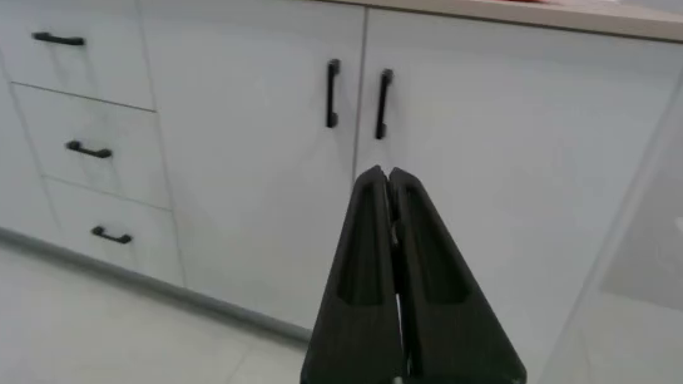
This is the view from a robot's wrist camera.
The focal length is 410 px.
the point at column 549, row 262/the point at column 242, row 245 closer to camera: The point at column 549, row 262
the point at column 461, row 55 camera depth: 0.52 m
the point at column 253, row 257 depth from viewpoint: 0.84 m
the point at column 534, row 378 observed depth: 0.71 m
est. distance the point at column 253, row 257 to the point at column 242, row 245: 0.03 m
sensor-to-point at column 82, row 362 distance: 0.91 m
